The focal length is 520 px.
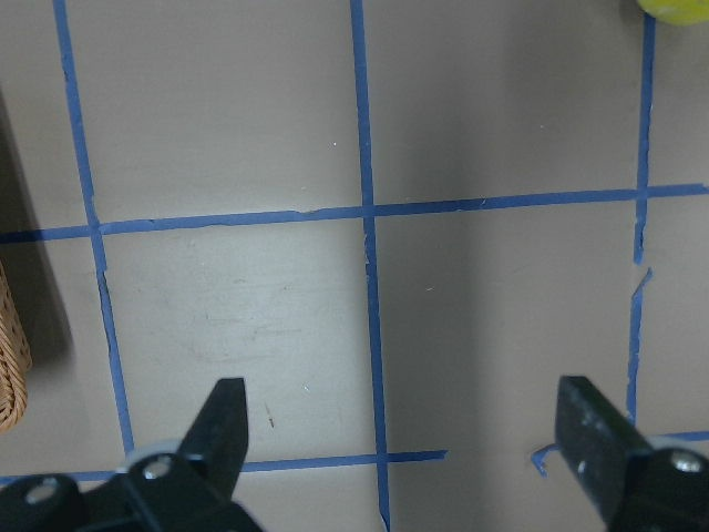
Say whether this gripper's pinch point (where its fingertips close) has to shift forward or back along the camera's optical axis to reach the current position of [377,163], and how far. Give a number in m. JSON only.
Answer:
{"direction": "forward", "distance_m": 0.284}

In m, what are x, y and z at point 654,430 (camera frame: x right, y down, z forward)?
(0.279, 0.160, 0.497)

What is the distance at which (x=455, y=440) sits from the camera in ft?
1.629

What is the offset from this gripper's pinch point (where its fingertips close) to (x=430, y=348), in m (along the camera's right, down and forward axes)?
(0.050, 0.039, 0.318)

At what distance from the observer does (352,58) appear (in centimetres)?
42.5

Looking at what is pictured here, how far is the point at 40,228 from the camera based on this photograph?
1.478ft

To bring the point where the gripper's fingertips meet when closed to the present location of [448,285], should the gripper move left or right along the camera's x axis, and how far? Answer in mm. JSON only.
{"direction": "right", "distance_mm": 64}

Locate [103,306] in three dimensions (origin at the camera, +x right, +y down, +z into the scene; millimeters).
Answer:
(-234, 38, 466)

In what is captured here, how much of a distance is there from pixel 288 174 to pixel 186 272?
0.414 feet

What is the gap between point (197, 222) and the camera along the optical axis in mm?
451

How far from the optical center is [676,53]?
0.428 m

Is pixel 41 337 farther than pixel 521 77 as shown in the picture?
Yes

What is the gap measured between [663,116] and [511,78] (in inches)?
5.30

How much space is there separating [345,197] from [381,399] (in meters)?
0.191

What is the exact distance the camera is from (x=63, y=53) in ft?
1.383

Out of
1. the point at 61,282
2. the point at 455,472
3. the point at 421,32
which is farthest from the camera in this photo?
the point at 455,472

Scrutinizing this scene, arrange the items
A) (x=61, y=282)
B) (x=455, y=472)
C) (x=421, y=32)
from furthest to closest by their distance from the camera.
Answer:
(x=455, y=472) → (x=61, y=282) → (x=421, y=32)

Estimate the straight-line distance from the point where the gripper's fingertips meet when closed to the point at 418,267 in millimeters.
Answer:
307

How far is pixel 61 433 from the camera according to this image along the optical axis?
1.609 ft

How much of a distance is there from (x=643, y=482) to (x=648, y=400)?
458mm

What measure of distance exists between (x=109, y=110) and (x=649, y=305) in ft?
1.649

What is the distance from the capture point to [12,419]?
0.427 meters

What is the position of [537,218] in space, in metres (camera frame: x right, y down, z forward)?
(0.153, -0.040, 0.454)

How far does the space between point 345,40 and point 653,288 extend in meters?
0.347

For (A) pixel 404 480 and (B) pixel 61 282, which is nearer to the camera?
(B) pixel 61 282

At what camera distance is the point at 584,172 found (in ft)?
1.465

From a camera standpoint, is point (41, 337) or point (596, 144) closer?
point (596, 144)
